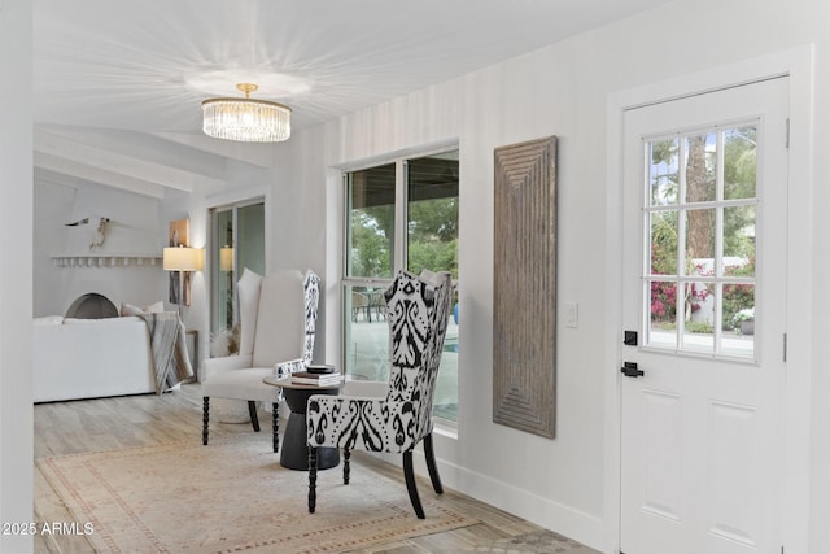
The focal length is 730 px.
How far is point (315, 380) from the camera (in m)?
4.426
